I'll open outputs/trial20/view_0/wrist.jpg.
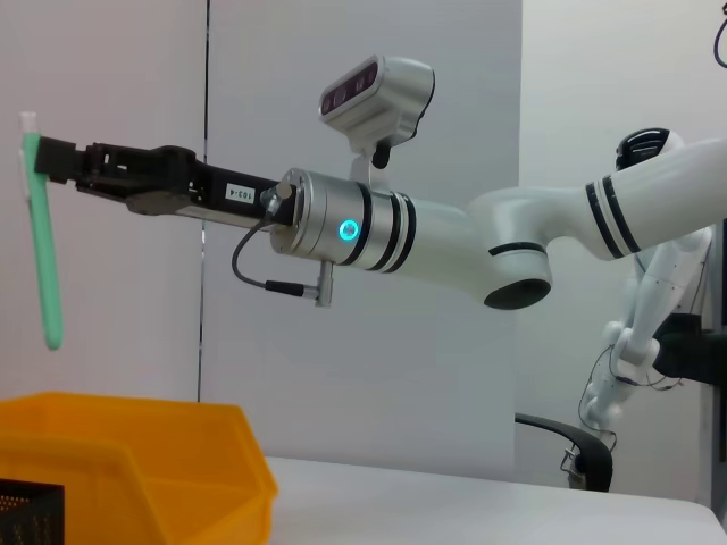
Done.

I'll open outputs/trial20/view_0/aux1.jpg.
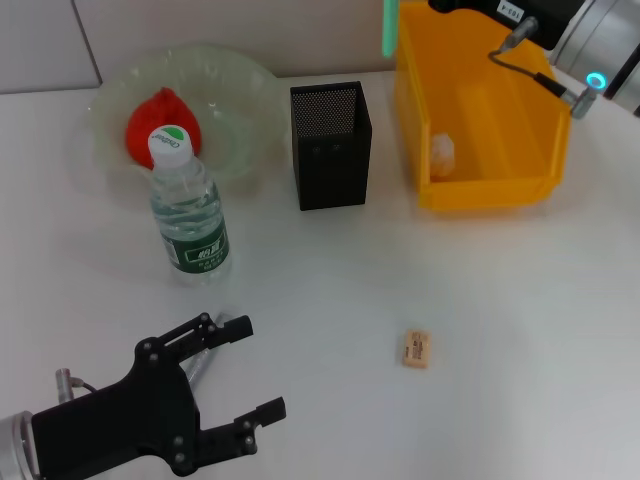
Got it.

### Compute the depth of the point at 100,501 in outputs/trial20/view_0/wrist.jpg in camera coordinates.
Maybe 16.1 in.

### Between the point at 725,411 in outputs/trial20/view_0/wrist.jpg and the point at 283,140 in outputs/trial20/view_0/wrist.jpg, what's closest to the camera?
That's the point at 283,140 in outputs/trial20/view_0/wrist.jpg.

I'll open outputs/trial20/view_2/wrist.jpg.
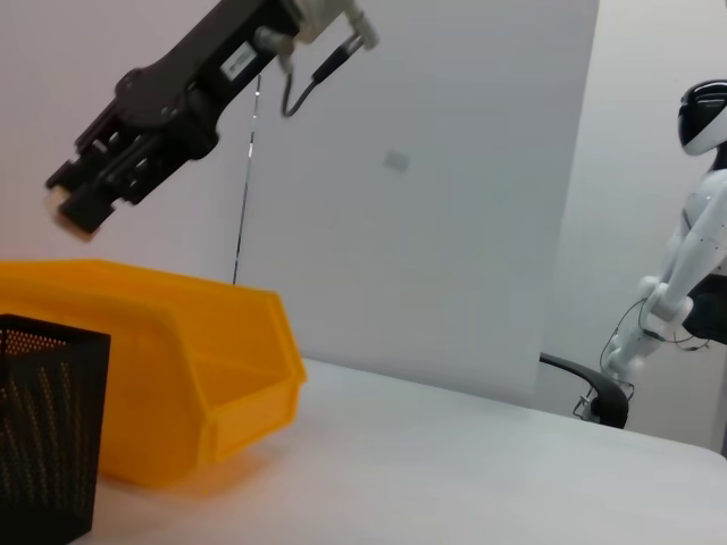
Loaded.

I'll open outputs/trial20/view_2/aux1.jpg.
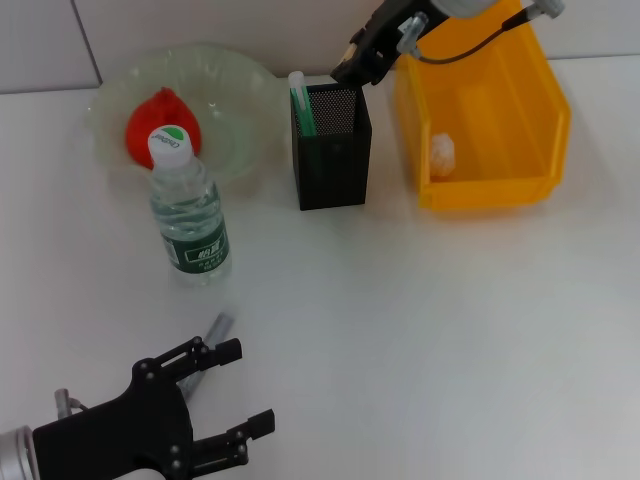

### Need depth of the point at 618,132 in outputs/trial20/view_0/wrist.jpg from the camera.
Roughly 93.8 in from the viewpoint.

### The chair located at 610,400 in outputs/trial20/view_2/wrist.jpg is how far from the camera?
Looks like 49.2 in.

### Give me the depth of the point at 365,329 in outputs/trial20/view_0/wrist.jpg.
The depth is 33.5 in.

